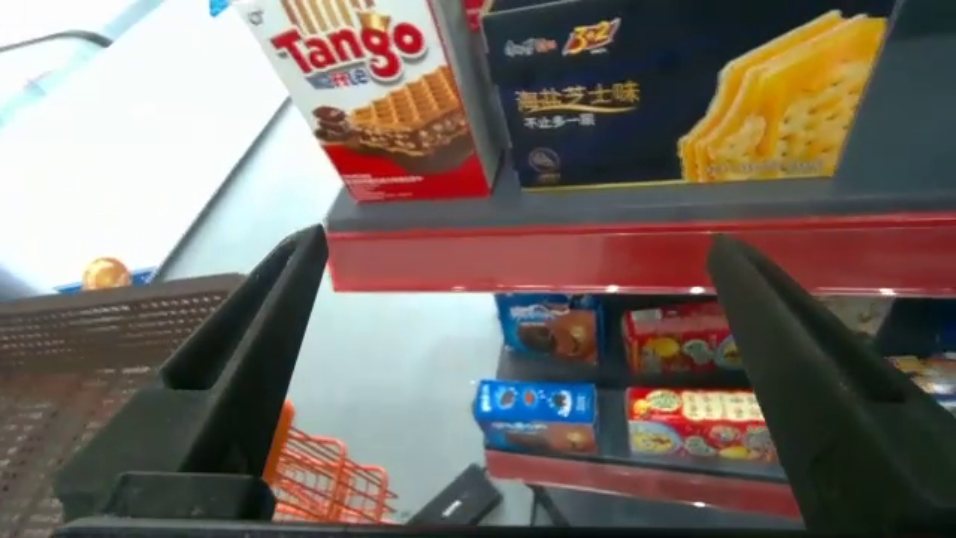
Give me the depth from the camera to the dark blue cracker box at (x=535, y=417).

The estimated depth of the dark blue cracker box at (x=535, y=417) from the camera is 54.5 centimetres.

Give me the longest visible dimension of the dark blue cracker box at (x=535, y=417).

Measured along its longest side, the dark blue cracker box at (x=535, y=417) is about 13.5 centimetres.

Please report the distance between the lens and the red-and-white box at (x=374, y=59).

The red-and-white box at (x=374, y=59) sits 24.0 centimetres from the camera.

